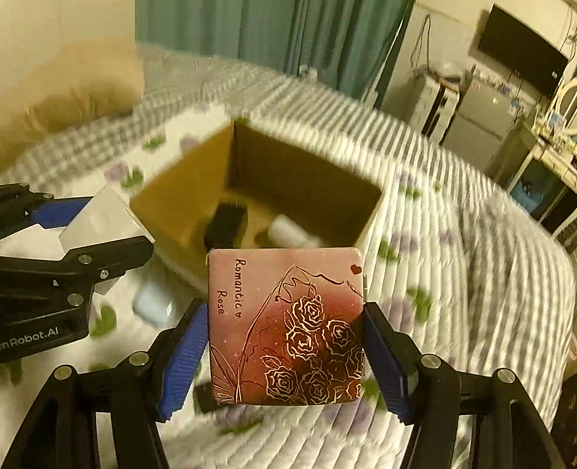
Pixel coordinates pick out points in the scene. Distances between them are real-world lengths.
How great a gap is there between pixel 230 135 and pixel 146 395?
35.1 centimetres

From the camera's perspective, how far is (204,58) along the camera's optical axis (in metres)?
0.719

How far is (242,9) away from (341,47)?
98.2cm

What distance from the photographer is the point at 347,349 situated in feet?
0.350

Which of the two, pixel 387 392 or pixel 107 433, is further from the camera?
pixel 107 433

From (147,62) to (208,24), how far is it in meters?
0.808

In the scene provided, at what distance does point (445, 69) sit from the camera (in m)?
1.422

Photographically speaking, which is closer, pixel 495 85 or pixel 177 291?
pixel 177 291

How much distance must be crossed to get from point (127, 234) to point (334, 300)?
0.379ft

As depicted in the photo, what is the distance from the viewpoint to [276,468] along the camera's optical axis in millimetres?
156

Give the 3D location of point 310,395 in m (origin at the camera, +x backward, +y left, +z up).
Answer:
(-0.103, -0.010, -0.067)

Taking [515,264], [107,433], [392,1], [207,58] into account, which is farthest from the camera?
[392,1]

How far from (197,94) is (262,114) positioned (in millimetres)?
149

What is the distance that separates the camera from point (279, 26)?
5.799ft

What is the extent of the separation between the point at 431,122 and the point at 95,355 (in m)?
2.036

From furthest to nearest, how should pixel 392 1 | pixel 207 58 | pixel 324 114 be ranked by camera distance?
pixel 392 1
pixel 207 58
pixel 324 114

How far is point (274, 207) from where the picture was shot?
40.4 centimetres

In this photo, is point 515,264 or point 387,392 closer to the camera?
point 387,392

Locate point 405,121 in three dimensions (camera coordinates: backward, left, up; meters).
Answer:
(-1.804, -0.858, 0.827)

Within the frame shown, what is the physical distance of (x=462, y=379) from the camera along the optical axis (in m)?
0.066

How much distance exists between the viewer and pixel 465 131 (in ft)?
5.127

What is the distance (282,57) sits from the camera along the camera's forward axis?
2124 mm

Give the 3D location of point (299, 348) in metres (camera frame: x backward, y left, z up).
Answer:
(-0.107, -0.005, -0.046)
